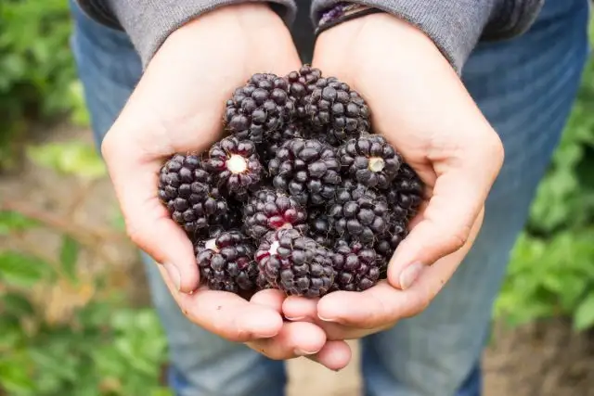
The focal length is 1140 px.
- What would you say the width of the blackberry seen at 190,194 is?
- 0.8 in.
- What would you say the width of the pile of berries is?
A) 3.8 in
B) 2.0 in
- A
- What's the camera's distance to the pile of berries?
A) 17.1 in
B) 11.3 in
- A
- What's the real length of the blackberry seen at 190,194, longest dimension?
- 1.2 in.
